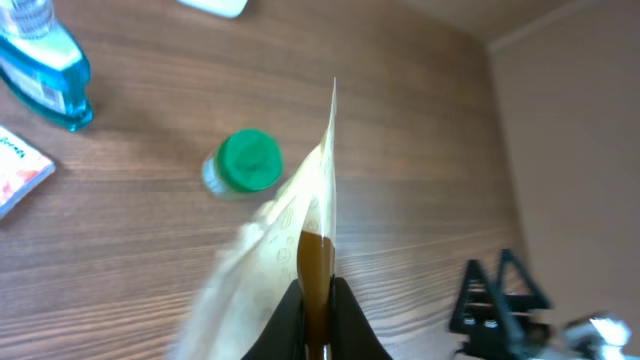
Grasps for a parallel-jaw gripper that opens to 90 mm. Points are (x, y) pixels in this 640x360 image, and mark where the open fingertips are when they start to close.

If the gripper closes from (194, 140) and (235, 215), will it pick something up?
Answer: No

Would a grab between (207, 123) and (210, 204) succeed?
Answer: No

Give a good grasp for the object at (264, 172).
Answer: [[222, 131], [262, 198]]

